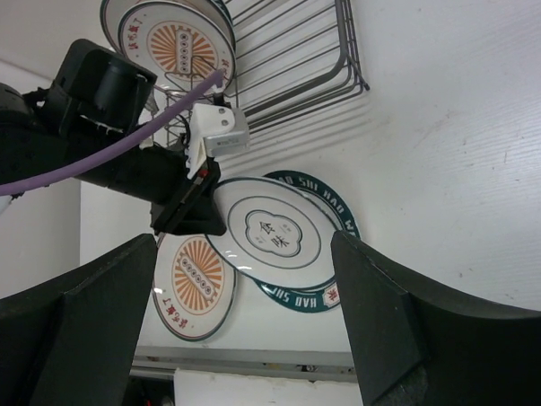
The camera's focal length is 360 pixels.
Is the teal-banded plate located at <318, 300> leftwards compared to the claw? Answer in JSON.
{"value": false}
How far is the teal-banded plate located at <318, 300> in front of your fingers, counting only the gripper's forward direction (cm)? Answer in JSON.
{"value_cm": 9.4}
